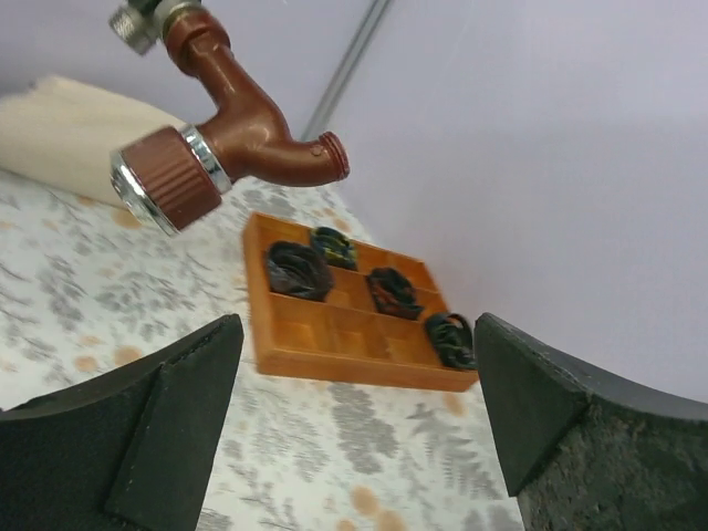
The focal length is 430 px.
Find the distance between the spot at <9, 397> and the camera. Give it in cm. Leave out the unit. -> 35.1
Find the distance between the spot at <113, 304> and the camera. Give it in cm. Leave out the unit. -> 46.4
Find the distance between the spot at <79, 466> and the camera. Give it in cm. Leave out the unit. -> 6.5
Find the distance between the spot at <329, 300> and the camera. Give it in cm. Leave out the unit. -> 63.4
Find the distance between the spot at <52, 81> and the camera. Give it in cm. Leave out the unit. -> 62.2
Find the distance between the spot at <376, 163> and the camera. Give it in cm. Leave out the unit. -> 90.3
